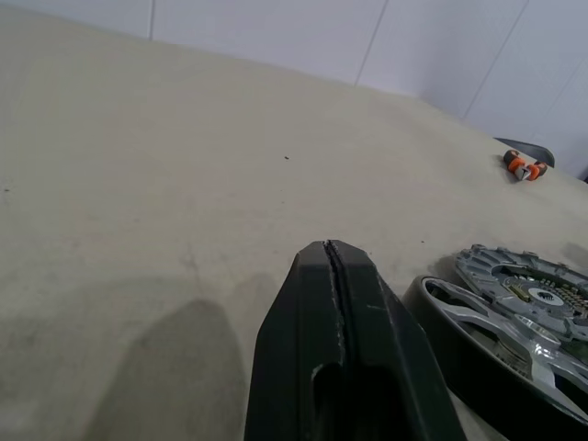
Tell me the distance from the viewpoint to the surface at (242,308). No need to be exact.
Maybe 13 cm.

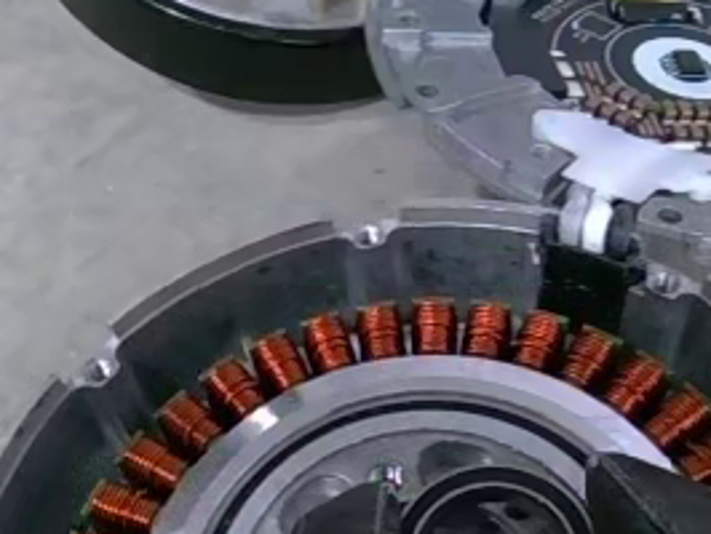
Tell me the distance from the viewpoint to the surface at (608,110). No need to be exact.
Maybe 14 cm.

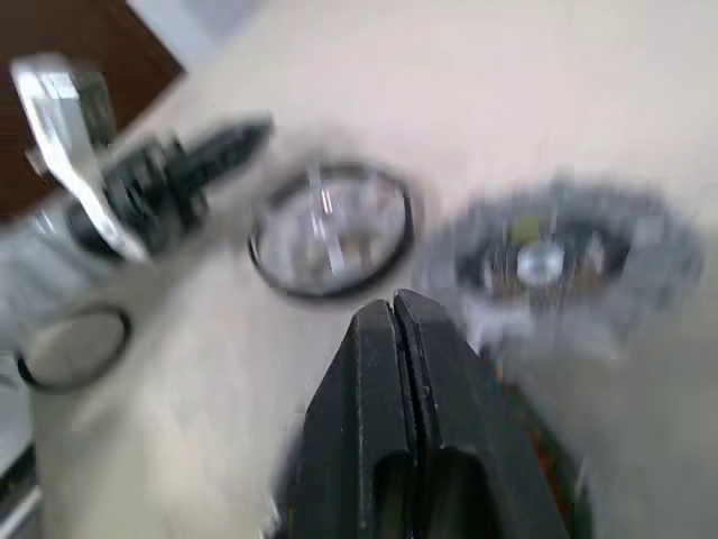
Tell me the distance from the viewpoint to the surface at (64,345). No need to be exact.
Maybe 33 cm.

